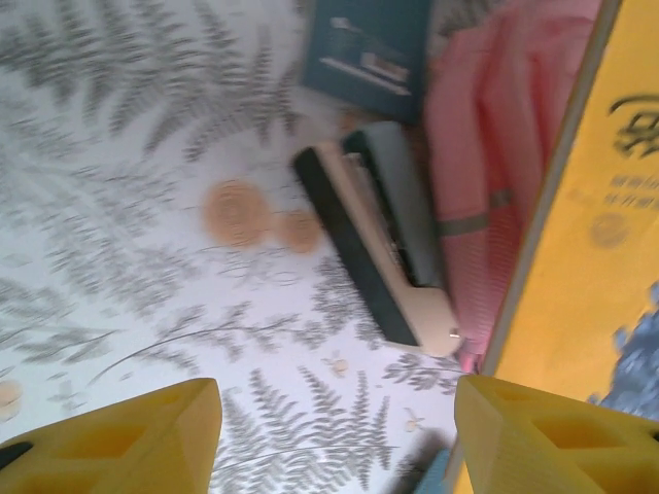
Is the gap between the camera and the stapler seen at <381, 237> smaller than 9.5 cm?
no
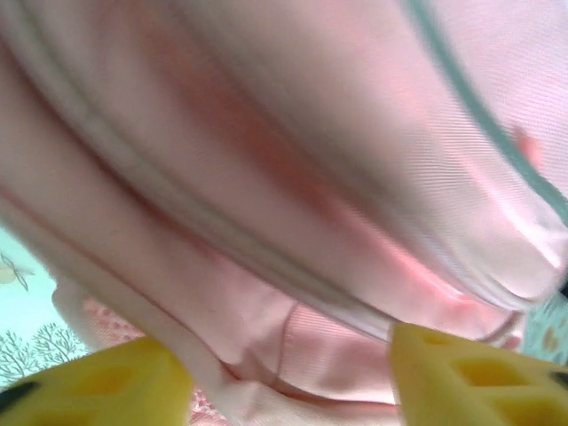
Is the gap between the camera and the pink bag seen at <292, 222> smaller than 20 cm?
yes
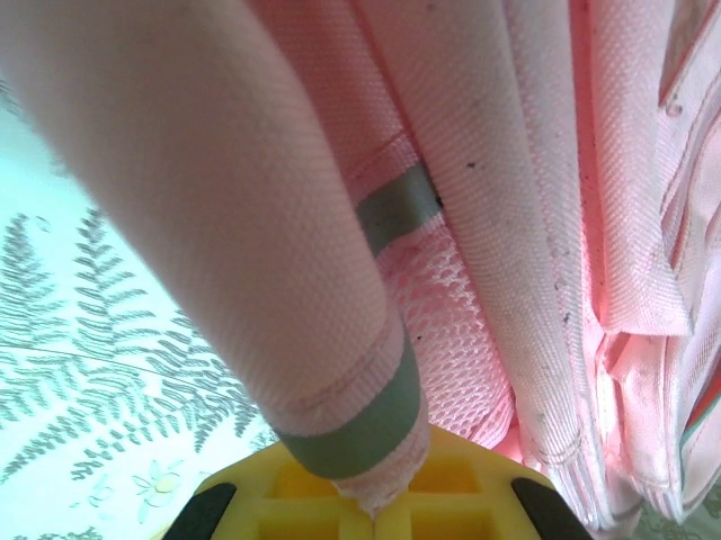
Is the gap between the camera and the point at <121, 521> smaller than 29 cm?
yes
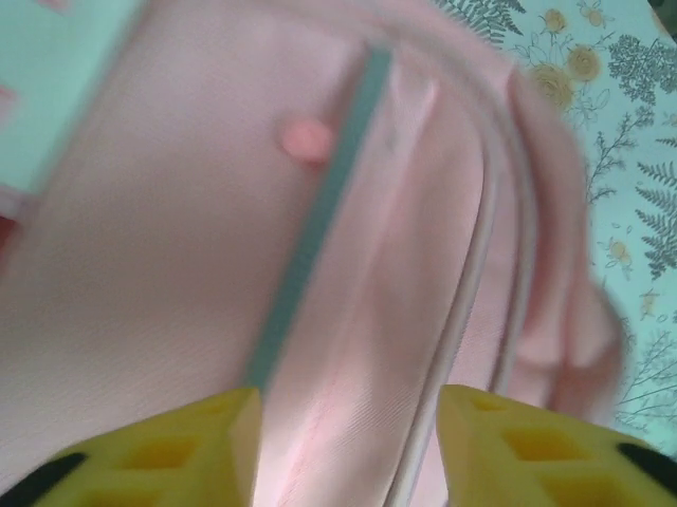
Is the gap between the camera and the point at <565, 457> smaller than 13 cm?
yes
